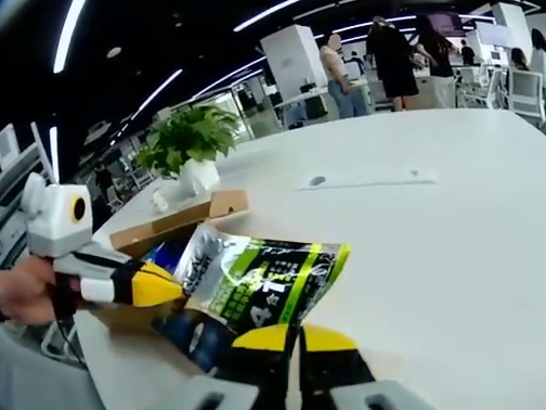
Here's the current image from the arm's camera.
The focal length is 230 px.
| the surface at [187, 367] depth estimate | 214 millimeters |
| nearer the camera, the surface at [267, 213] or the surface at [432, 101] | The surface at [267, 213] |
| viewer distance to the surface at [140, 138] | 5424 millimeters |
